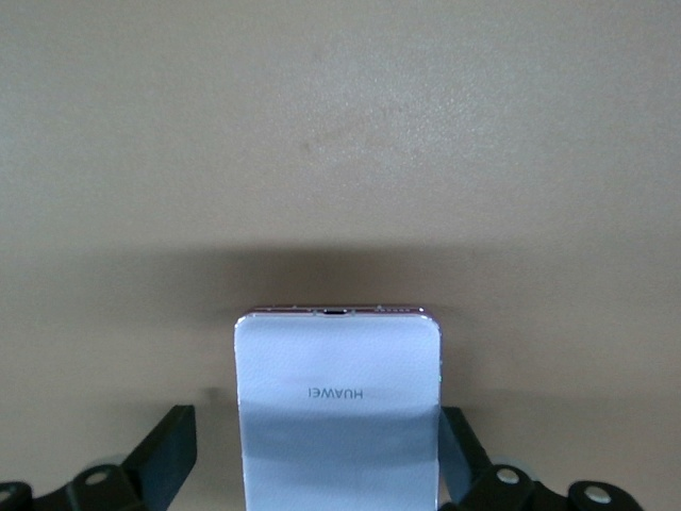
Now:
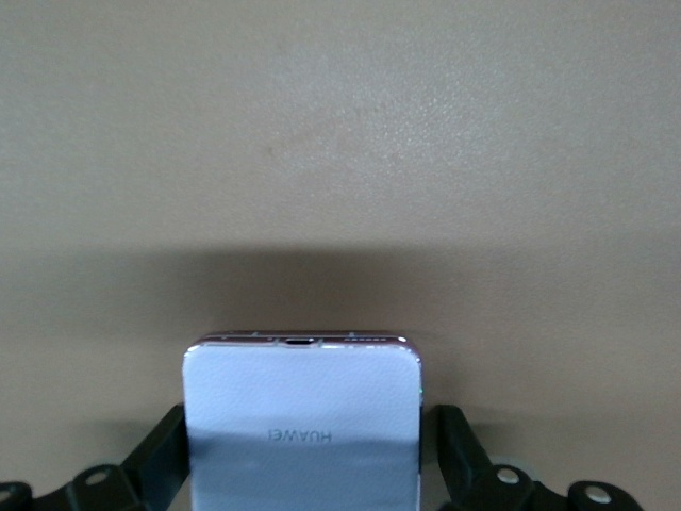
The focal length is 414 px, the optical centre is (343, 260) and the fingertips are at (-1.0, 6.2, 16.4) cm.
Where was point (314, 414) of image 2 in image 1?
[348, 374]
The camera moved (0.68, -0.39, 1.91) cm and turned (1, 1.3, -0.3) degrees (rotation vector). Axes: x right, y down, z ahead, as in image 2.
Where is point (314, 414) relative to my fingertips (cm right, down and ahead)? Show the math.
In image 1: (348, 374)
Lens distortion: small
Without the rotation = (348, 374) rotated by (-1, -1.3, 0.3) degrees = (338, 382)
Parallax in y = 382 - 414 = -32 px
Pixels from centre = 382 - 260 = 122 px
Depth = (focal length * move down - pixels from centre * move ahead) / parallax = (414 * (-0.39) - 122 * 1.91) / (-32) = (-161.46 - 233.02) / (-32) = -394.48 / (-32) = 12.3 cm
Right of the camera = (x - centre x) * depth / focal length = (314 - 343) * 12.3 / 414 = -0.9 cm
Down from the camera = (y - centre y) * depth / focal length = (414 - 260) * 12.3 / 414 = 4.6 cm
Offset = (right, down, depth) - fingertips = (-0.9, 4.6, 12.3) - (-1.0, 6.2, 16.4) = (0.1, -1.6, -4.1) cm
Between the fingers? no
